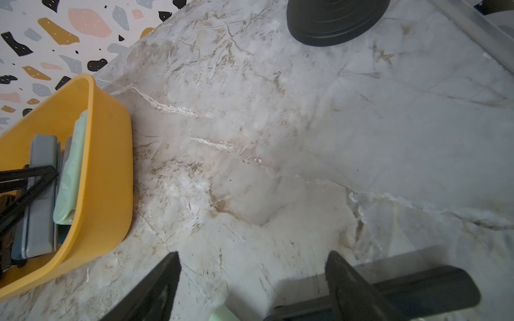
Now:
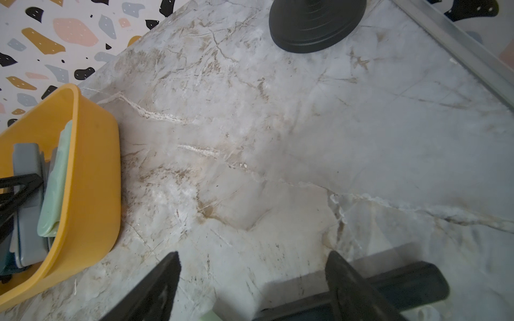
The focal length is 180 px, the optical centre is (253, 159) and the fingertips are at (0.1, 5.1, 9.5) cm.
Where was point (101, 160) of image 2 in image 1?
[115, 151]
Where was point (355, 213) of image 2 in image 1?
[376, 212]
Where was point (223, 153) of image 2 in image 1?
[236, 148]
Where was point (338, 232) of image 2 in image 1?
[357, 232]
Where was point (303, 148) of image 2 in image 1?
[321, 144]
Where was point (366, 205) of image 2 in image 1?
[388, 205]
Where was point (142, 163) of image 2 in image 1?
[154, 155]
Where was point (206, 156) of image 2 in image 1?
[220, 150]
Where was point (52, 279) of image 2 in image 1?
[66, 266]
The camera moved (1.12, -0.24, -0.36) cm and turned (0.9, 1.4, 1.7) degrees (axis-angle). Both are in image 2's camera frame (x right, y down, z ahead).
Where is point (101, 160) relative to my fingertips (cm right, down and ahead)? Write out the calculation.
Match in image 1: (115, 151)
Lens distortion: small
Corrected for the turn = (115, 151) rotated by (-0.9, -1.4, -1.7) degrees = (108, 158)
Disparity in x = 108 − 101 = 7 px, too small to triangulate
Depth by eye ≈ 23.1 cm
Right of the camera = (x − centre x) × depth ÷ focal length = (101 − 253) × 23.1 ÷ 180 = -19.5 cm
Down from the camera = (y − centre y) × depth ÷ focal length = (160 − 159) × 23.1 ÷ 180 = 0.1 cm
Offset = (right, down, depth) − fingertips = (-19.5, 0.1, 23.1) − (0.1, 5.1, 9.5) = (-19.6, -5.0, 13.6) cm
Is that point where the fingertips would close? no
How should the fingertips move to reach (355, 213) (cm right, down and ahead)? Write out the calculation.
Match in image 1: (376, 212)
Lens distortion: small
Corrected for the turn = (376, 212) rotated by (-0.9, -1.4, -1.7) degrees = (372, 211)
Disparity in x = 372 − 355 = 17 px
Pixels from centre = 372 − 253 = 119 px
Depth = (focal length × move right − pixels from centre × move ahead) ÷ disparity = (180 × 1.12 − 119 × (-0.36)) ÷ 17 = (201.6 − (-42.84)) ÷ 17 = 244.44 ÷ 17 = 14.4 cm
Right of the camera ≈ 8.2 cm
Down from the camera ≈ 4.0 cm
Offset = (right, down, depth) − fingertips = (8.2, 4.0, 14.4) − (0.1, 5.1, 9.5) = (8.1, -1.1, 4.9) cm
Is that point where the fingertips would close? no
